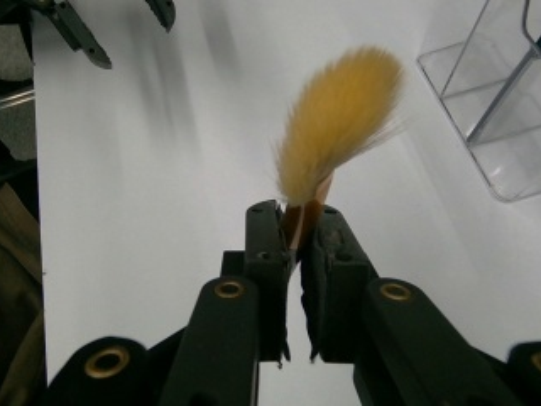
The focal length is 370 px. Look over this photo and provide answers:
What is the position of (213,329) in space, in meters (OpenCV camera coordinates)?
(-0.009, 0.021, 0.059)

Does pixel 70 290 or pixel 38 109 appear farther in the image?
pixel 38 109

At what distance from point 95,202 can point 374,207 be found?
198 mm

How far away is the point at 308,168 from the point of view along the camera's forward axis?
0.081 meters

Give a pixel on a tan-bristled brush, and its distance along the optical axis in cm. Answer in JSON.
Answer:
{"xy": [335, 127], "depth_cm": 7.7}

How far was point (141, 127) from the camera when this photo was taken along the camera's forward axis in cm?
28.7

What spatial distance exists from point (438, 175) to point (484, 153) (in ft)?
0.095

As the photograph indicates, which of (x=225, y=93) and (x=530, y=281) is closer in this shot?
(x=530, y=281)

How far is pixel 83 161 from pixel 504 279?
29.8cm

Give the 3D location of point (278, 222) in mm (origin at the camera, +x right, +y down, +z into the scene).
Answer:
(2, 5, 94)

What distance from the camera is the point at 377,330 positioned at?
0.064 m

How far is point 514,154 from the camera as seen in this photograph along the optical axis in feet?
0.682

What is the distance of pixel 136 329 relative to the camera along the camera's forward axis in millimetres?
228

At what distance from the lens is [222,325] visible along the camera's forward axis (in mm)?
60

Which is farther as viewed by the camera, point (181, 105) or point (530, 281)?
point (181, 105)

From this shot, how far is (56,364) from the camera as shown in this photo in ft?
0.737

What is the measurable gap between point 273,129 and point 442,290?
153 millimetres

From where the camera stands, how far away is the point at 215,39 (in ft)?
1.026
